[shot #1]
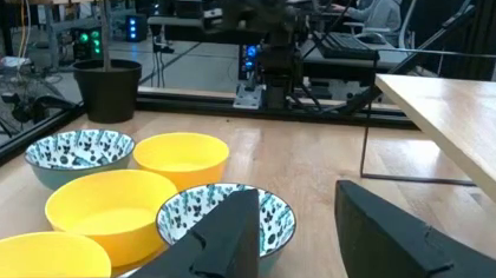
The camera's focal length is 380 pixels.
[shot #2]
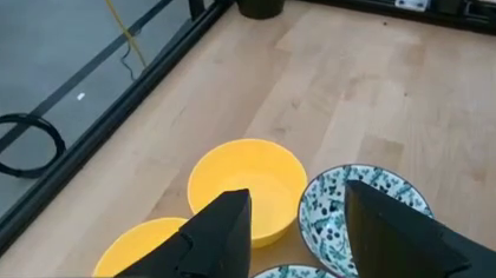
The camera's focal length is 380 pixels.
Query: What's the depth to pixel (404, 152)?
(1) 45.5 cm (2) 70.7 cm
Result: 1
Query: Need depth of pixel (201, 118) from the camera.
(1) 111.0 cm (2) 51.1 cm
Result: 2
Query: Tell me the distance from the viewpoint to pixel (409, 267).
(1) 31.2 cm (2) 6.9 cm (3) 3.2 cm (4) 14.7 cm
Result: 2
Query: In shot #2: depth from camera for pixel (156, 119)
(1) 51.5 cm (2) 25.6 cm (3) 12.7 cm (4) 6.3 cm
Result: 1
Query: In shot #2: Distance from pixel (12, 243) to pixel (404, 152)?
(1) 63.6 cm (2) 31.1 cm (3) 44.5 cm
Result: 3
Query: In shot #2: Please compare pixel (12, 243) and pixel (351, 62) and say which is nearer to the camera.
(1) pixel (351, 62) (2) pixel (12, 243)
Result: 2
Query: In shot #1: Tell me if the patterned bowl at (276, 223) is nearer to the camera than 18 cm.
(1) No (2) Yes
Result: 1
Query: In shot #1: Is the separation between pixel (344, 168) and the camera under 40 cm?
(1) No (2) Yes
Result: 1
